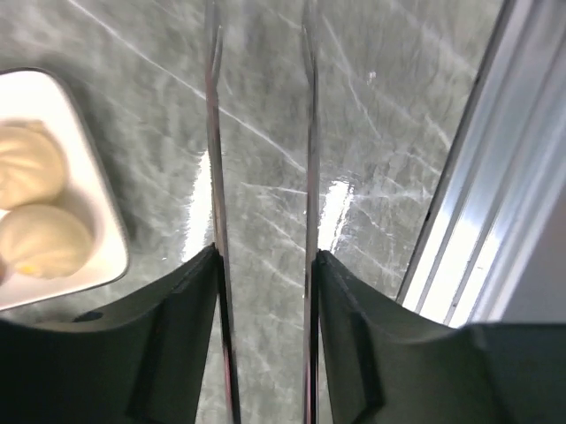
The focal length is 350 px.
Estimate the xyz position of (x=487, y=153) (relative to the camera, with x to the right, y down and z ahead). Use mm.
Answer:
(158, -47, 263)

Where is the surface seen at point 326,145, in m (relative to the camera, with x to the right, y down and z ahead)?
(0.034, -0.052, 0.260)

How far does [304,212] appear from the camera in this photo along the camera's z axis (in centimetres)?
27.4

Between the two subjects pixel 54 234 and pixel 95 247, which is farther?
pixel 95 247

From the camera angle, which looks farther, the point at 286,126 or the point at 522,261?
the point at 522,261

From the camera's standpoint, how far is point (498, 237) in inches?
11.07

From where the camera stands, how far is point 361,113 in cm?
25.4

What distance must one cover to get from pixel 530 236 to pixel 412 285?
10.3cm

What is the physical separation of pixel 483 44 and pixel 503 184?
105 millimetres

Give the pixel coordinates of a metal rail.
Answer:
(495, 177)

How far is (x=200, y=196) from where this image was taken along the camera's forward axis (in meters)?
0.269

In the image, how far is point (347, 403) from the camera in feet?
0.261

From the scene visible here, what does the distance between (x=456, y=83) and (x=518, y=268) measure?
0.163 metres

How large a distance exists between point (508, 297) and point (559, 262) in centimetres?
5.0

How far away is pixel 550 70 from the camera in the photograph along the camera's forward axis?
0.811 feet

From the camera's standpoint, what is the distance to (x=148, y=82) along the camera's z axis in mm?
246

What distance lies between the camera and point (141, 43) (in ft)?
0.786

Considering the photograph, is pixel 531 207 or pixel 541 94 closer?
pixel 541 94
